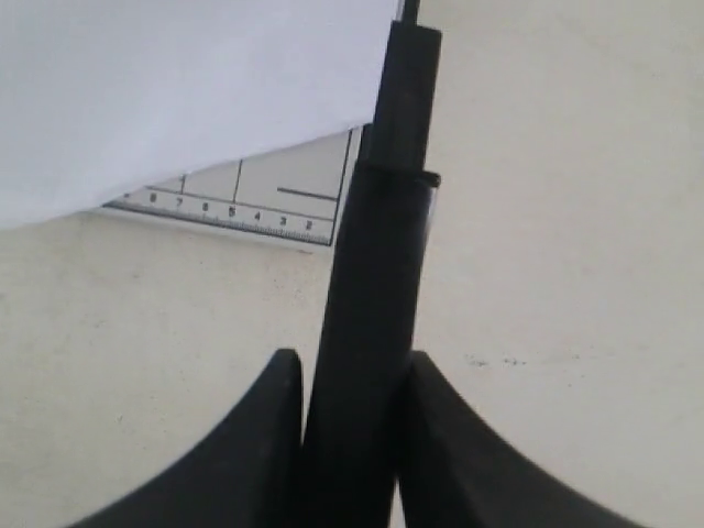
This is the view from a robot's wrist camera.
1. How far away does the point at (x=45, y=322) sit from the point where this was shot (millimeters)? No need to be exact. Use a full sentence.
The point at (x=45, y=322) has a depth from the camera of 242 millimeters.
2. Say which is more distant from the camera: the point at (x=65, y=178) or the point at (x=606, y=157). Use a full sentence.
Looking at the point at (x=65, y=178) and the point at (x=606, y=157), the one further back is the point at (x=606, y=157).
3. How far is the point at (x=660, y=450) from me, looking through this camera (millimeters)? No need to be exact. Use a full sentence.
The distance from the camera to the point at (x=660, y=450) is 244 millimeters.
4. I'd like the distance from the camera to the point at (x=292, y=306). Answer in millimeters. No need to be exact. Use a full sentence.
In camera coordinates, the point at (x=292, y=306) has a depth of 245 millimeters.
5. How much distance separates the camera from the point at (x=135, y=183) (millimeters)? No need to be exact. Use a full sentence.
The point at (x=135, y=183) lies at roughly 207 millimeters from the camera.
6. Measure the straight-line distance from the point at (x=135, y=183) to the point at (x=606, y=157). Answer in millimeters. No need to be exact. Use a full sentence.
The distance separating the point at (x=135, y=183) and the point at (x=606, y=157) is roughly 204 millimeters.
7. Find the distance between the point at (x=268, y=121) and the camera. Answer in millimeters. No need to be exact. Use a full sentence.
The point at (x=268, y=121) is at a depth of 209 millimeters.
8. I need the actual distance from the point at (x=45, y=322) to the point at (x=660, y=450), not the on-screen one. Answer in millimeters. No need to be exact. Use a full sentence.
The distance of the point at (x=45, y=322) from the point at (x=660, y=450) is about 279 millimeters.
